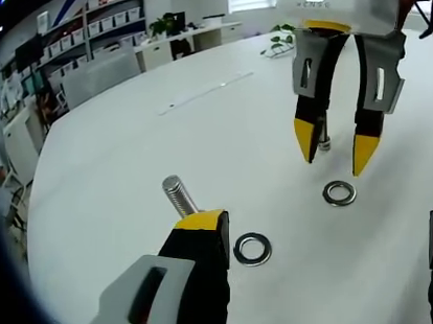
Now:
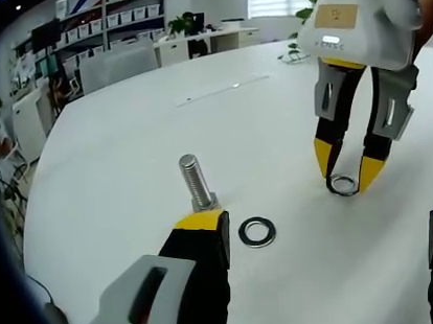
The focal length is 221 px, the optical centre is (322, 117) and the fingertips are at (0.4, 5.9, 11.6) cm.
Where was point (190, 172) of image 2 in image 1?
[175, 195]
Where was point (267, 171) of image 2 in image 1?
[256, 178]
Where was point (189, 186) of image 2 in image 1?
[176, 208]
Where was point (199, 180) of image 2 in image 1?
[186, 201]
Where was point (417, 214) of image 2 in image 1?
[413, 208]
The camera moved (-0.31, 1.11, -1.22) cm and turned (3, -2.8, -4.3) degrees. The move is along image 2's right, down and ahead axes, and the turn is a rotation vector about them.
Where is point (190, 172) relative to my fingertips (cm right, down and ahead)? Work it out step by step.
In image 1: (175, 195)
Lens distortion: too large to triangulate
Estimated depth ≈ 16.8 cm
Right of the camera ≈ -11.7 cm
Down from the camera ≈ 4.9 cm
From the fingertips = (right, down, depth) - fingertips = (-11.7, 4.9, 16.8) - (0.4, 5.9, 11.6) = (-12.1, -1.0, 5.2) cm
Between the fingers? no
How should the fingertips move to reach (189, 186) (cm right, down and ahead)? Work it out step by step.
In image 1: (176, 208)
Lens distortion: too large to triangulate
Estimated depth ≈ 17.4 cm
Right of the camera ≈ -12.5 cm
Down from the camera ≈ 6.5 cm
From the fingertips = (right, down, depth) - fingertips = (-12.5, 6.5, 17.4) - (0.4, 5.9, 11.6) = (-12.9, 0.6, 5.8) cm
Between the fingers? no
